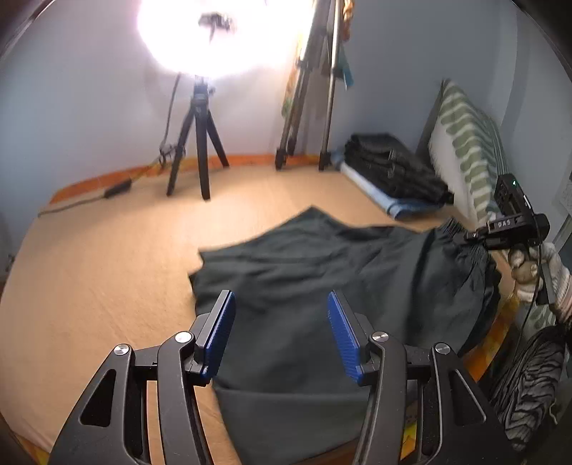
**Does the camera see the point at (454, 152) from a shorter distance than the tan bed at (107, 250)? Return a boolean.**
False

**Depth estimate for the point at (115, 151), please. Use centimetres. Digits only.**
36.6

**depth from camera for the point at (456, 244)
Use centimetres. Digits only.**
25.3

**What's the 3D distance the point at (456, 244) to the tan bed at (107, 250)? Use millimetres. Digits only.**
508

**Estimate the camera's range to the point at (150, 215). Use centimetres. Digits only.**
30.3

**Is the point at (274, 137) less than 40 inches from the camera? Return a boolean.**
True

